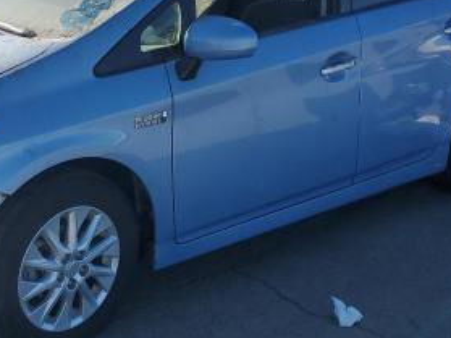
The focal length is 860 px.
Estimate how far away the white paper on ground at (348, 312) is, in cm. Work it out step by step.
Opposite edges: (330, 300), (363, 318)
True size ~ 16.7 cm
Size in the image = sqrt((363 - 330)**2 + (318 - 300)**2) = 38 px
Distance = focal length * true size / size in the image = 860 * 16.7 / 38 = 377.9 cm
